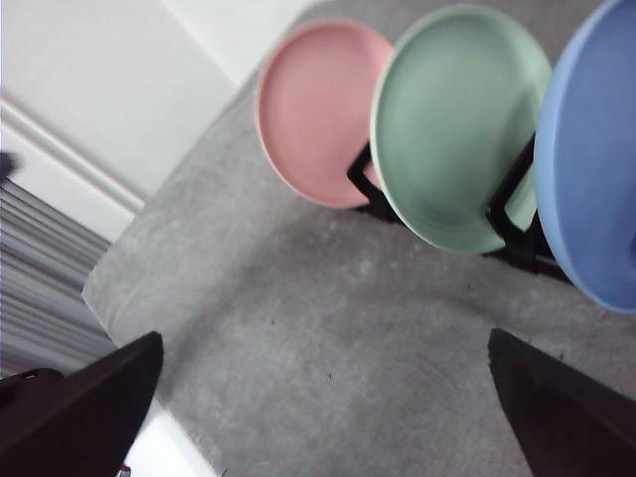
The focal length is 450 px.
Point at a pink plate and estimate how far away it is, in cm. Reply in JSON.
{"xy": [316, 84], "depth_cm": 49.9}
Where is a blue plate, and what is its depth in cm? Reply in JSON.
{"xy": [586, 134], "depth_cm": 27.4}
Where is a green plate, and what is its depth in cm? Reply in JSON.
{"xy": [460, 91], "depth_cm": 37.5}
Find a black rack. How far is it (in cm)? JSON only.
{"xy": [527, 252], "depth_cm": 37.2}
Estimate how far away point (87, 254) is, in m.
1.50
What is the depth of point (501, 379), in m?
0.11
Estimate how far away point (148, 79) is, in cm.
146.9
